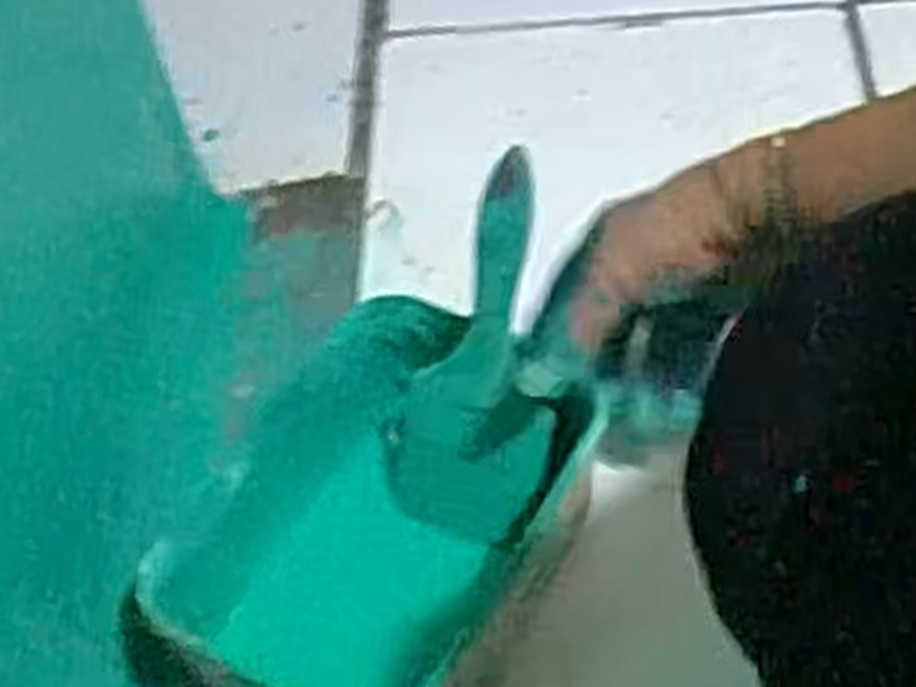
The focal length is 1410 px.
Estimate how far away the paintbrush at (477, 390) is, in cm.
65.5
